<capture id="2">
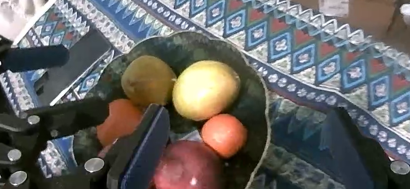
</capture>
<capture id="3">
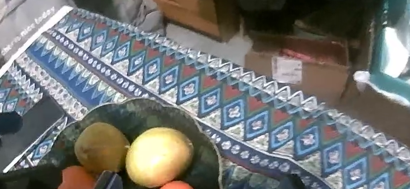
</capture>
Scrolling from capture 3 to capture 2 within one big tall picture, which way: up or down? Down
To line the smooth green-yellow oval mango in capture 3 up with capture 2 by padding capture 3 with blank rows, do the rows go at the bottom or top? Bottom
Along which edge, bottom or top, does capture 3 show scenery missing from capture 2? Top
